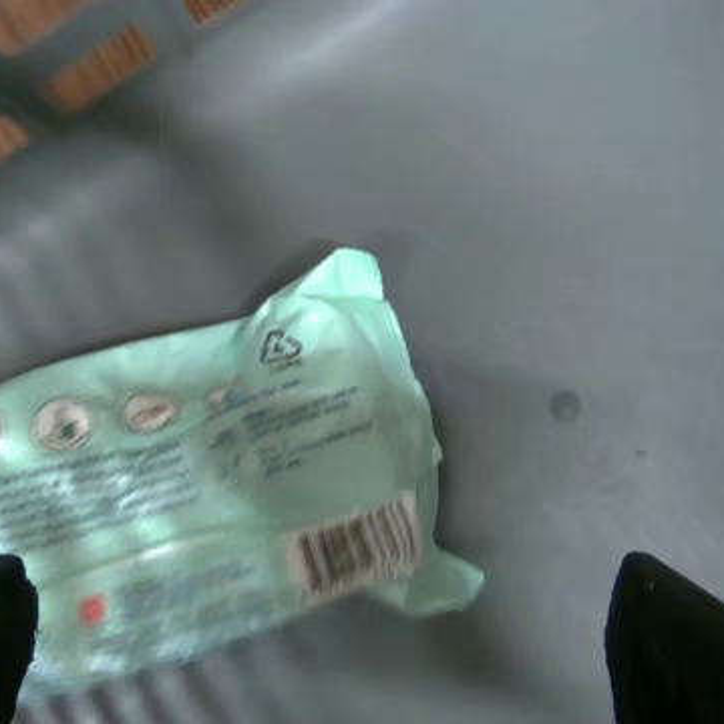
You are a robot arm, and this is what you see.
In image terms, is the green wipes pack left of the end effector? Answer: Yes
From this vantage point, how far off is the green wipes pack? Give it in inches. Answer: Estimated at 6 inches.
